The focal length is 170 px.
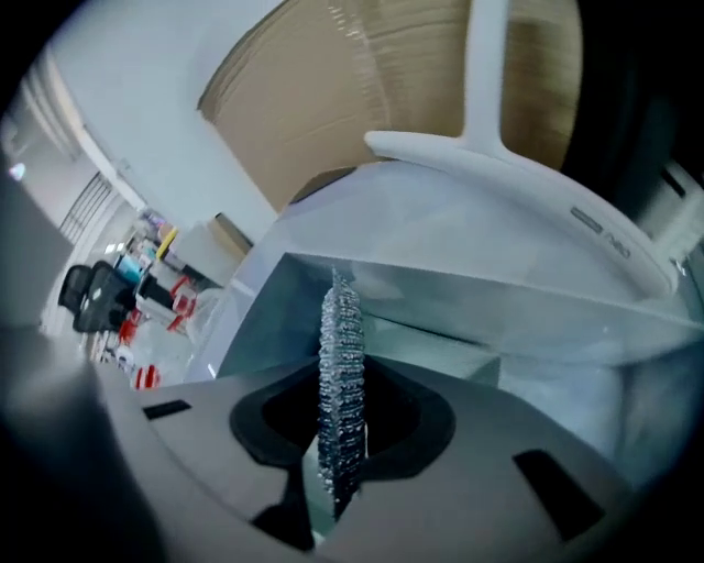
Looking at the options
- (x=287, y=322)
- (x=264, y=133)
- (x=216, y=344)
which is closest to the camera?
(x=216, y=344)

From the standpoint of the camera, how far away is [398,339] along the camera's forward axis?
6.42 inches

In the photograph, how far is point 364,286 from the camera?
0.375ft

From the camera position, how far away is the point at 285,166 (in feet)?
0.746

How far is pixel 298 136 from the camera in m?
0.174

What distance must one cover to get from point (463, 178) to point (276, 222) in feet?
0.532

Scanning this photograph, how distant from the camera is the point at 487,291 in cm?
6.3

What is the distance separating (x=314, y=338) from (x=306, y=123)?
0.815ft

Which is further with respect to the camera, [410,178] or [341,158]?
[341,158]

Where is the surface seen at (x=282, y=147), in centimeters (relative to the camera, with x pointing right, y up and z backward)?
(-10.0, 18.8, -19.8)

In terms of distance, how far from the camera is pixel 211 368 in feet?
0.275

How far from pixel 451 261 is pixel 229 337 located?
0.137 metres

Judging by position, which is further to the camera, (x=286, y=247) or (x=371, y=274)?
(x=286, y=247)

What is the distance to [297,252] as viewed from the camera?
0.112 meters

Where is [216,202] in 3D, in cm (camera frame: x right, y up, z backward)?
(-47.2, 25.6, -46.2)

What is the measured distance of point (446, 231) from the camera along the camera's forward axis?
0.076 metres

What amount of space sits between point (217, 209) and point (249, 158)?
0.415m

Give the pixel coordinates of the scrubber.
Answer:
(343,364)
